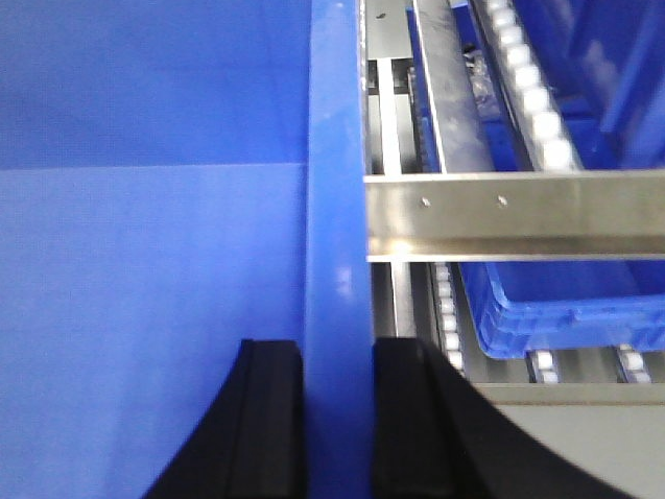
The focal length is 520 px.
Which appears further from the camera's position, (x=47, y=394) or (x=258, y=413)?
(x=47, y=394)

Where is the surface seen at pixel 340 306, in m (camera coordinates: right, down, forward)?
(0.002, 0.012, 0.108)

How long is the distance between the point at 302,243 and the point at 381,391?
0.759 ft

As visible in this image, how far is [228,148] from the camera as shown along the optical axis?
306 mm

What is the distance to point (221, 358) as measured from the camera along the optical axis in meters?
0.286

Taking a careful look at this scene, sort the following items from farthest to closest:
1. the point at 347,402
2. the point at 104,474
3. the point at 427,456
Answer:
the point at 104,474 > the point at 347,402 > the point at 427,456

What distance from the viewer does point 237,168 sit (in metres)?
0.326

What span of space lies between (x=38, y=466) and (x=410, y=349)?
24.1cm

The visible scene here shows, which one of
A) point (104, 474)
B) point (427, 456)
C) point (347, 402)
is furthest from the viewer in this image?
point (104, 474)

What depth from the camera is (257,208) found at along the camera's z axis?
329 millimetres

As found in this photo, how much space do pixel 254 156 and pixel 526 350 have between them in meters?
0.681

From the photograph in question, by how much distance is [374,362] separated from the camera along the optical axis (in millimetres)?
106

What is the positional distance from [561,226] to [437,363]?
1.050 ft

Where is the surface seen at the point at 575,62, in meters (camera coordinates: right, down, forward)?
(0.223, -0.173, 0.467)

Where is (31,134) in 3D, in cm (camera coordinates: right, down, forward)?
(-18.2, -7.0, 30.8)

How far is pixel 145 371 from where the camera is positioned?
276 mm

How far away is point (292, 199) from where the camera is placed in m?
0.340

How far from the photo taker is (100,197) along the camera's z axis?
12.59 inches

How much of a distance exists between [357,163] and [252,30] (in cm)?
15.8

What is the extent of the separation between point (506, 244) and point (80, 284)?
296 mm

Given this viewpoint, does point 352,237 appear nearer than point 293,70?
Yes

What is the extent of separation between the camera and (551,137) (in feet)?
1.354

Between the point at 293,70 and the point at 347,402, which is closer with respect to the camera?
the point at 347,402
